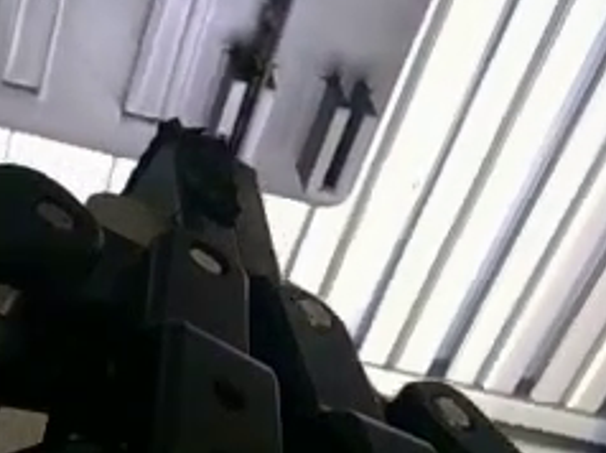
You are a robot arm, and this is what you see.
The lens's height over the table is 33.3 cm.
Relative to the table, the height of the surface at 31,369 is 24.8 cm.
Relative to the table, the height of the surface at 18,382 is 24.9 cm.
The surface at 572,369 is 0.0 cm above the table.
